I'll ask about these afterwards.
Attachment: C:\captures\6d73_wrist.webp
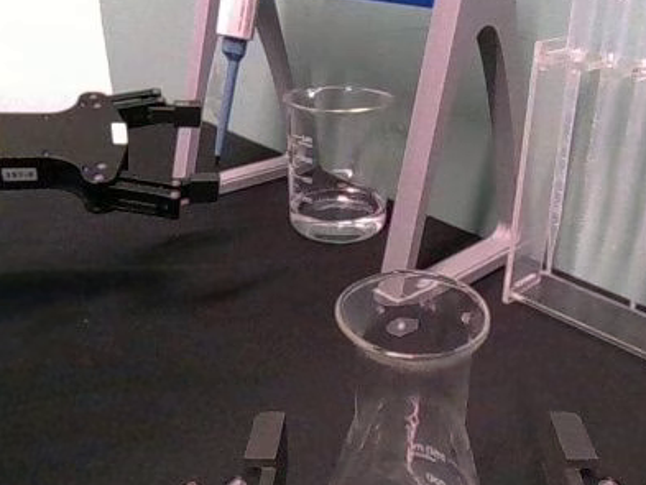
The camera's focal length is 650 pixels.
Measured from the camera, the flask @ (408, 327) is 8.0 inches away.
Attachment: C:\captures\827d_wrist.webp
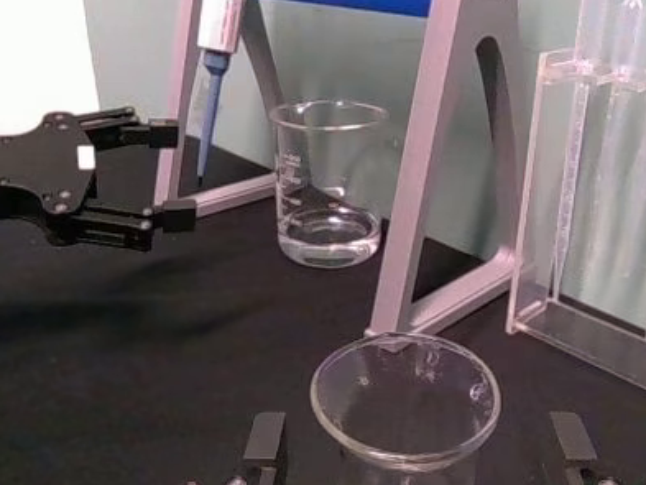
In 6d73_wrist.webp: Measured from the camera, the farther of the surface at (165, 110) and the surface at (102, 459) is the surface at (165, 110).
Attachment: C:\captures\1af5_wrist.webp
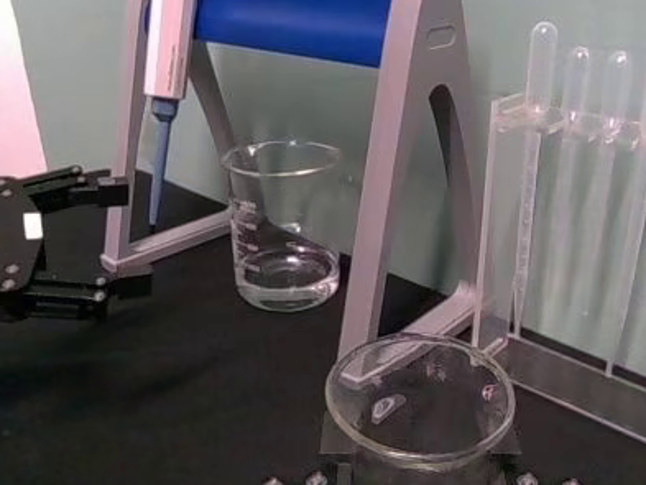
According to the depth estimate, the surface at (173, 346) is 18.9 inches from the camera.
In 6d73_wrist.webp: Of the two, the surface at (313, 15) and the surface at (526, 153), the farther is the surface at (313, 15).
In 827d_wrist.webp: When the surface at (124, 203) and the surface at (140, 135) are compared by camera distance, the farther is the surface at (124, 203).
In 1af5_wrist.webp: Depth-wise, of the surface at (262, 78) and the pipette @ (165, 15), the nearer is the pipette @ (165, 15).
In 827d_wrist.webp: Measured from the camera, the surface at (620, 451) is 12.9 inches away.
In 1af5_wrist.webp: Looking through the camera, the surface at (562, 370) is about 16.5 inches away.
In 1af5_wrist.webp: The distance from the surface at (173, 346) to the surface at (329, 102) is 9.6 inches.
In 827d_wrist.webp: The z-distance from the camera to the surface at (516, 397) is 14.6 inches.
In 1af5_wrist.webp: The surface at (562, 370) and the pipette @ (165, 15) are 14.7 inches apart.
